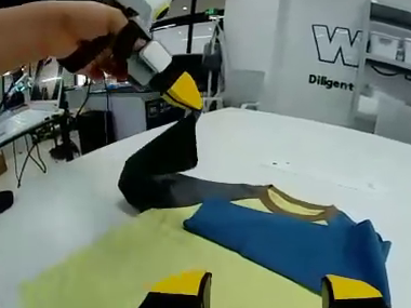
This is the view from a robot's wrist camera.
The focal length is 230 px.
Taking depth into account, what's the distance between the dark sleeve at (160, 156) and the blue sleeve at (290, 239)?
Straight line: 20.4 cm.
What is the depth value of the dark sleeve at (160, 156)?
That's 30.0 cm.
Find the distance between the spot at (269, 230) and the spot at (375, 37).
My estimate is 209.1 cm.
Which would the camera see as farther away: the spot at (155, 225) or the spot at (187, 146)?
Farther: the spot at (155, 225)
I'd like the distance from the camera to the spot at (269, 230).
Maybe 29.0 cm.
